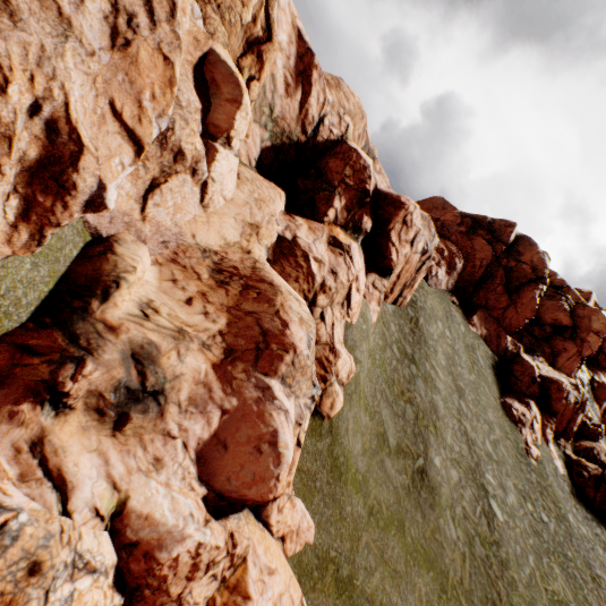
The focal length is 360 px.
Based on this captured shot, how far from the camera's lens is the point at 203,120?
11001mm

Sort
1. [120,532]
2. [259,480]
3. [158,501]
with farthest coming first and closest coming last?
1. [259,480]
2. [158,501]
3. [120,532]

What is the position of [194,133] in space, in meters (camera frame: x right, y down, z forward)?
(-3.08, -4.82, 10.43)

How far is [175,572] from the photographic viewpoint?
6.73 metres

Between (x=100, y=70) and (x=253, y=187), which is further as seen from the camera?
(x=253, y=187)

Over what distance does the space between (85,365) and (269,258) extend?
29.2ft

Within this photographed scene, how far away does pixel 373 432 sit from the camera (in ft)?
57.3

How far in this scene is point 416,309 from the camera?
92.5ft

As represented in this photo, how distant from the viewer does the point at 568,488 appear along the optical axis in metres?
34.3

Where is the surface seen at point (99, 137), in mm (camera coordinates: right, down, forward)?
(-3458, -2806, 6256)

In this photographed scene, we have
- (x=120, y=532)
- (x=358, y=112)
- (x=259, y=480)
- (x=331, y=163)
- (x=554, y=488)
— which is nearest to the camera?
(x=120, y=532)

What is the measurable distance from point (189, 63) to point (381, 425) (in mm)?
16792

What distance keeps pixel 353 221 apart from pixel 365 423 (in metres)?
10.6

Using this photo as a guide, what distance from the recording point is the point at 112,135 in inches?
256

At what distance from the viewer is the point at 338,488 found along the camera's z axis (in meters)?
14.0

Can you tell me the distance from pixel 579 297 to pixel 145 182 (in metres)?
60.9

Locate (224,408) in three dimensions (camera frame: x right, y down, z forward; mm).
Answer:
(-1824, 2467, 8457)

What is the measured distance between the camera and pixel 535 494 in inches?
1156

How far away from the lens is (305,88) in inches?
736

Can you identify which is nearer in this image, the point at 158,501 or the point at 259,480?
the point at 158,501

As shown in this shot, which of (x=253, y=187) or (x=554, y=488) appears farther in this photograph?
(x=554, y=488)

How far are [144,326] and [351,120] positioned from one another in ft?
65.7

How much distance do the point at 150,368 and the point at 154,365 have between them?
11cm
